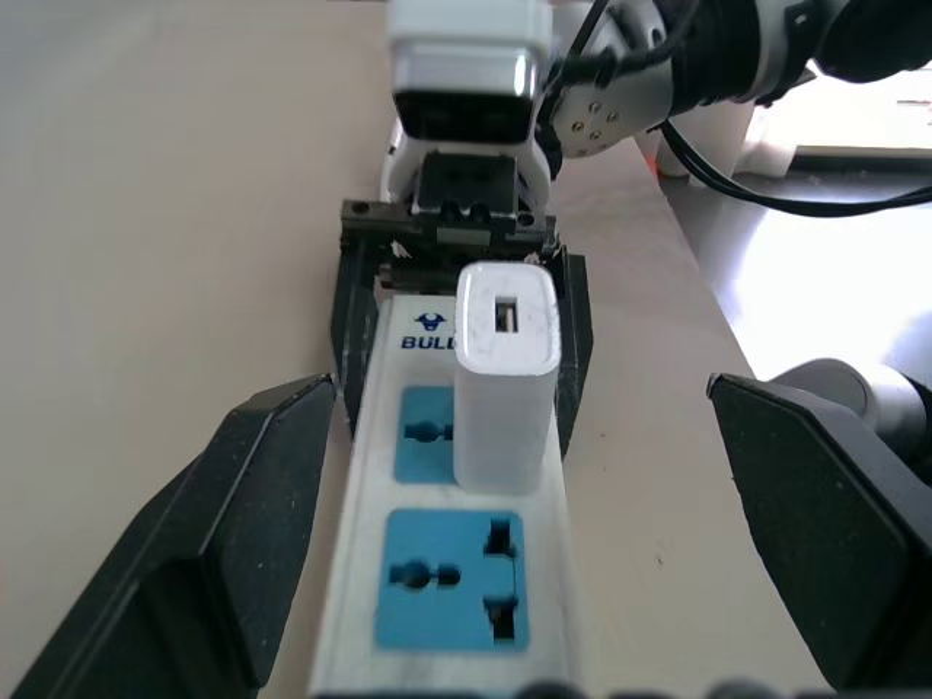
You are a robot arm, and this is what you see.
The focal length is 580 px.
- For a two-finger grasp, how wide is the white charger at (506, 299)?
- About 0.8 in across.
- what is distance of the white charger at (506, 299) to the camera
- Its depth is about 5.1 in.
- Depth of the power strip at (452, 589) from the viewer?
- Depth: 5.0 in.
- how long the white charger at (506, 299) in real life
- close to 2.2 in
